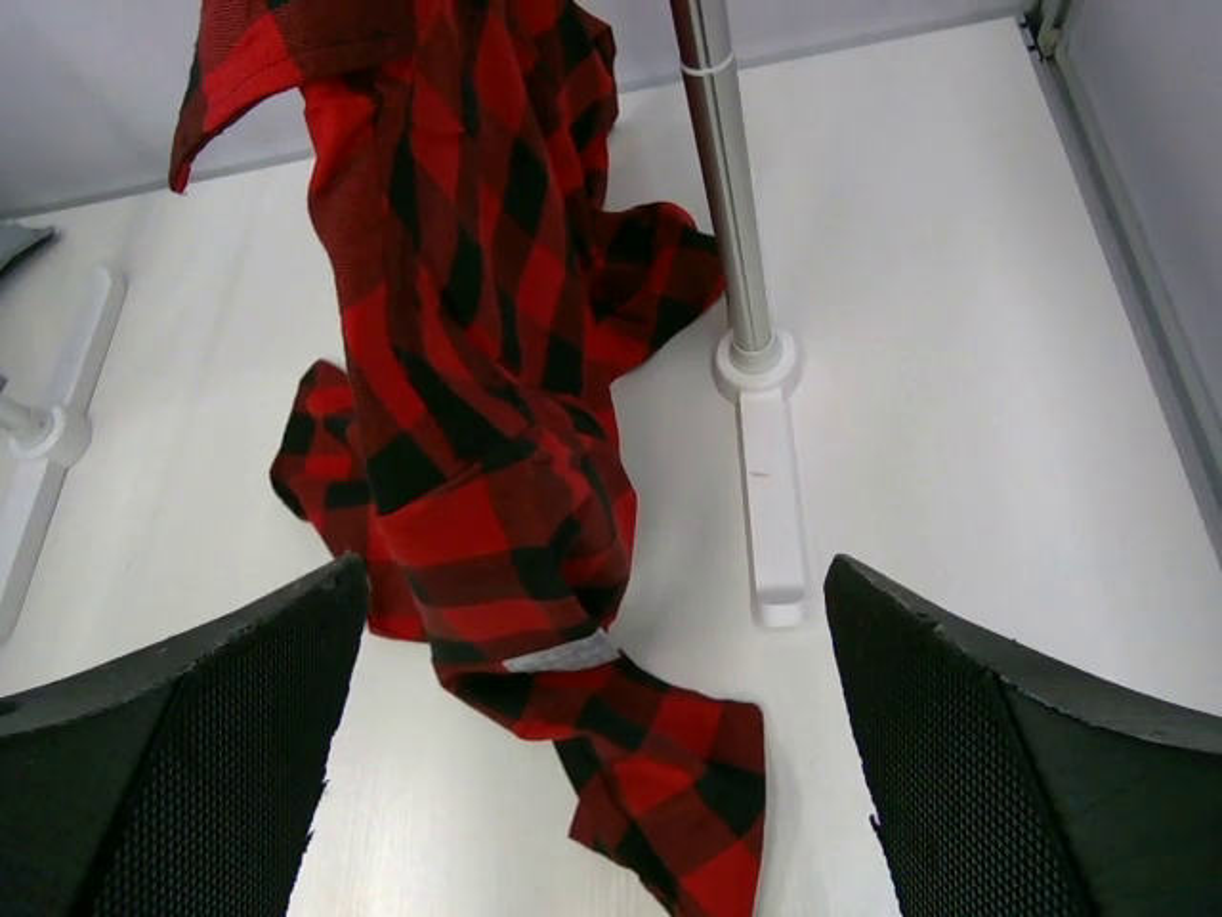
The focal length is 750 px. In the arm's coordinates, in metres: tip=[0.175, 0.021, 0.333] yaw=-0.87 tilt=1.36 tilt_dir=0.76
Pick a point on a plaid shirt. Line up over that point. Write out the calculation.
Plaid shirt: pixel (455, 459)
Spot straight below the gripper: (723, 747)
Offset right in the picture ≈ -0.059 m
Offset up in the picture ≈ 0.059 m
Picture right, in the arm's axes = (cos(yaw), sin(yaw)) = (cos(-0.87), sin(-0.87)) = (0.645, -0.764)
Picture up, in the arm's axes = (-sin(yaw), cos(yaw)) = (0.764, 0.645)
Move = offset right × picture right + offset up × picture up = -0.059 × (0.645, -0.764) + 0.059 × (0.764, 0.645) = (0.007, 0.083) m
Target = tip + move = (0.175, 0.021) + (0.007, 0.083) = (0.182, 0.104) m
Distance to move = √(0.007² + 0.083²) = 0.083 m
Lined up before moving (within 0.02 m)? 0.083 ≥ 0.02, so no
